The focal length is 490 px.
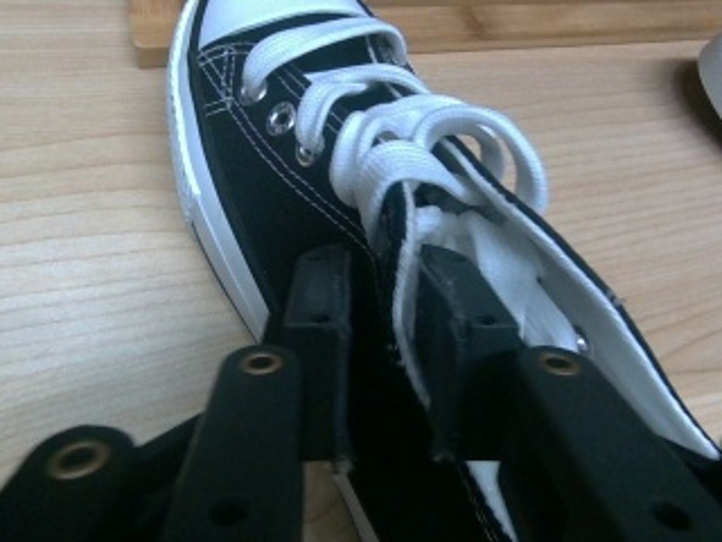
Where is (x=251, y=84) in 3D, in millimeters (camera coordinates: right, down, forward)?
(-30, -51, 131)

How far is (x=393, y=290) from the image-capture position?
98 mm

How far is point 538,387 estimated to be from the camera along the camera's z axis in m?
0.068

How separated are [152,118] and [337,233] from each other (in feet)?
0.360

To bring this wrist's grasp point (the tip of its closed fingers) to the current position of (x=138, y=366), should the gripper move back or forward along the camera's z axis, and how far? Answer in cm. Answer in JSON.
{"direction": "forward", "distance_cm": 2.2}

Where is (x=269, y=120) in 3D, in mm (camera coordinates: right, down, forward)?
(-24, -40, 129)

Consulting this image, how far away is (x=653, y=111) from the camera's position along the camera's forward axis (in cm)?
24.2

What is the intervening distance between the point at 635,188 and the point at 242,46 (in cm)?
17.0

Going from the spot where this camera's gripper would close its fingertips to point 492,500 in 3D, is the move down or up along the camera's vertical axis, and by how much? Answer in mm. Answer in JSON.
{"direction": "down", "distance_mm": 33}

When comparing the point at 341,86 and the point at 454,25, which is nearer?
the point at 341,86

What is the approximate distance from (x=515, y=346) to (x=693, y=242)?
6.67 inches

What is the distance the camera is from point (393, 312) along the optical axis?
97 millimetres

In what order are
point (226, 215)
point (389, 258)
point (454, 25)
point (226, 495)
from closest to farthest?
point (226, 495) < point (389, 258) < point (226, 215) < point (454, 25)

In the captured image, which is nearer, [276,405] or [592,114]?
[276,405]

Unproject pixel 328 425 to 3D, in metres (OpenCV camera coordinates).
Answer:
(-0.005, 0.023, 0.074)

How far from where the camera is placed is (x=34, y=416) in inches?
4.86

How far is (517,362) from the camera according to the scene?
74mm

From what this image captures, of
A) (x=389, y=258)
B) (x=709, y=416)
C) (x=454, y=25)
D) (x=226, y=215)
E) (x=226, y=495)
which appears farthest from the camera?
(x=454, y=25)

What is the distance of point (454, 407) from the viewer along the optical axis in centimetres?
7.9

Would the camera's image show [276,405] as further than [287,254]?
No

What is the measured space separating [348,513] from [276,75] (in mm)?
113

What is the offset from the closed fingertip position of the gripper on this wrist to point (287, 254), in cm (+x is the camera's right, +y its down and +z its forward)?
(-2.2, -1.1, 0.4)

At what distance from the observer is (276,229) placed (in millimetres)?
120

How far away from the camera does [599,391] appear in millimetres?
68

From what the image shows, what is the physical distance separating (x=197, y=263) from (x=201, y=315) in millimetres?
19

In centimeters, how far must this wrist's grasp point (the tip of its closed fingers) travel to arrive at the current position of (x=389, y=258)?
1.5
